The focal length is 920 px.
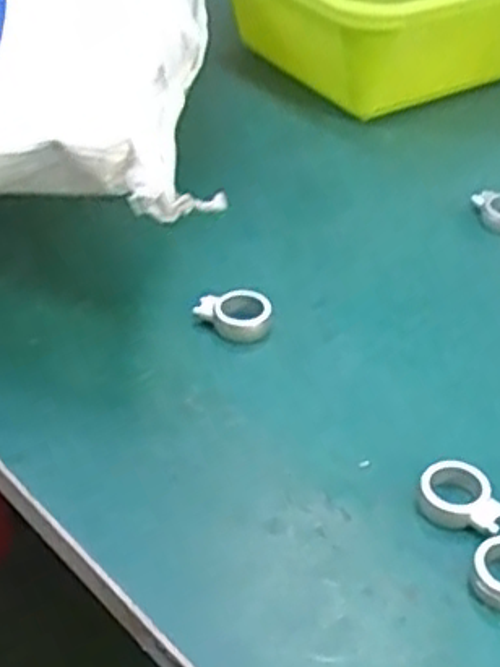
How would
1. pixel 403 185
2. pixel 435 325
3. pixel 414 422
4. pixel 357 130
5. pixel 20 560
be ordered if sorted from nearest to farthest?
1. pixel 414 422
2. pixel 435 325
3. pixel 403 185
4. pixel 357 130
5. pixel 20 560

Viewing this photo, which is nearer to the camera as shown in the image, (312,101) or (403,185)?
(403,185)

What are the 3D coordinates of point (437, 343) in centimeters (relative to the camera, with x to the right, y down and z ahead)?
(8.5, 0.5, 41.4)

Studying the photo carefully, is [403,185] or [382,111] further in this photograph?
[382,111]

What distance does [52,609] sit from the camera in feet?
3.766

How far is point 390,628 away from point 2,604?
0.951 m

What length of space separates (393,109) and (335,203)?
0.121 m

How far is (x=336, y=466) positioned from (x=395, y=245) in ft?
0.535

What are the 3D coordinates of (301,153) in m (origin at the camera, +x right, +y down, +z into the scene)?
(0.030, -0.102, 0.539)

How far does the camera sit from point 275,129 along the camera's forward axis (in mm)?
561

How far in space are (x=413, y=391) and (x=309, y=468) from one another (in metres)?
0.067

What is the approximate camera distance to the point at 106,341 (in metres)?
0.401

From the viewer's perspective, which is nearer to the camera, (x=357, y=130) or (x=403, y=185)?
(x=403, y=185)

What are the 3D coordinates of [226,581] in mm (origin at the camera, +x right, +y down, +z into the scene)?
(-8, 85, 306)

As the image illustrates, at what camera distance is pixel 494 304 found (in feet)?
1.437

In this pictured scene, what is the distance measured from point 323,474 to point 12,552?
88.1 cm

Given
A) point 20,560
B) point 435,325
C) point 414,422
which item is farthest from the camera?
point 20,560

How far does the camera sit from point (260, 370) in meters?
0.393

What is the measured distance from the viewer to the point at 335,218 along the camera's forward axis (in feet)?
1.612

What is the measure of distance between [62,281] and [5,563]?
800 mm

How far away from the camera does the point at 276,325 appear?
0.415m

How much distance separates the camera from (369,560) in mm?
316

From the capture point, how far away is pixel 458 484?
335 mm
